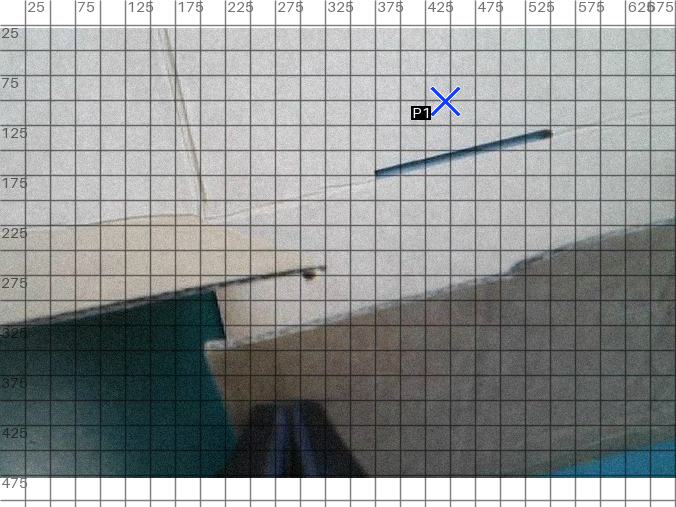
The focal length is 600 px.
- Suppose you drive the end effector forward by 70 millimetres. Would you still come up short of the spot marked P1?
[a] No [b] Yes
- b
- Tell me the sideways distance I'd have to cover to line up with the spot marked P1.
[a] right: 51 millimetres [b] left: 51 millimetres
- a
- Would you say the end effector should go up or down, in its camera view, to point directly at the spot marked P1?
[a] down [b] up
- b
